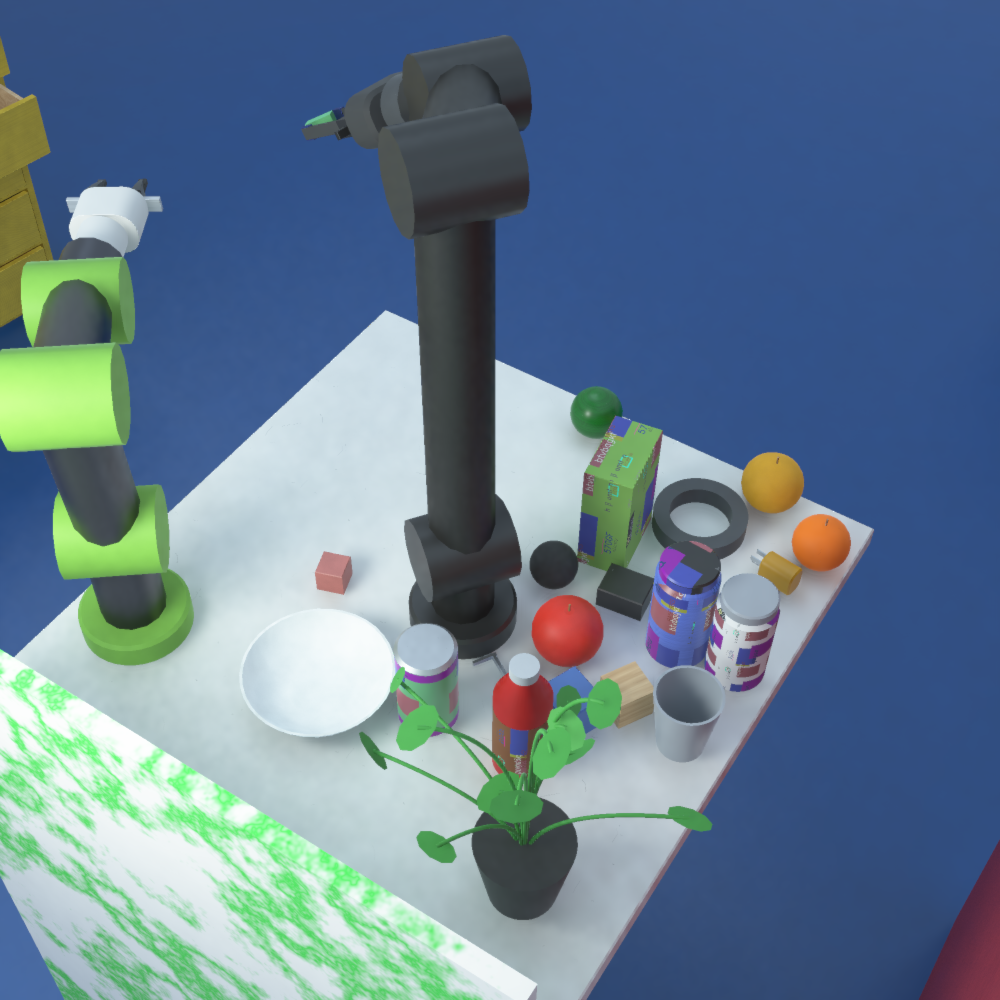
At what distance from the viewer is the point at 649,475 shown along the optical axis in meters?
1.652

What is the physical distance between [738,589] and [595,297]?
1.740 meters

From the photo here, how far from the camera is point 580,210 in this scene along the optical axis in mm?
3376

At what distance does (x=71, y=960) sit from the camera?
1.878 m

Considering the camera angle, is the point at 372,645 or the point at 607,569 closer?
the point at 372,645

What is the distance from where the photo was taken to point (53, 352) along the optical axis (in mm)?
1307

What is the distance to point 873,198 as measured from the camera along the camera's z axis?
11.224ft

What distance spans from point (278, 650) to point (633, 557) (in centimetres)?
43.2

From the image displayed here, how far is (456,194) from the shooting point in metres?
1.175

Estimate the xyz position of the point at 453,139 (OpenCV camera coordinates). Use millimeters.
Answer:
(-38, -292, 1170)

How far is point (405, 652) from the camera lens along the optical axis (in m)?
1.471

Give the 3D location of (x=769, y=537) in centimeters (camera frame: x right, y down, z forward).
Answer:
(32.5, 4.5, 174.1)

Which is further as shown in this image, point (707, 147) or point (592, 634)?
point (707, 147)

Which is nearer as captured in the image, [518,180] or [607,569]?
[518,180]

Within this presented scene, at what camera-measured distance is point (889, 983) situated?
7.010ft

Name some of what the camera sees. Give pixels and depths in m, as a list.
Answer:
- plug [778,571]: 1.663 m
- cup [686,705]: 1.542 m

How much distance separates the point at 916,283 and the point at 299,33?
1.784 metres

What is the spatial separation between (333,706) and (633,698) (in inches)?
12.77
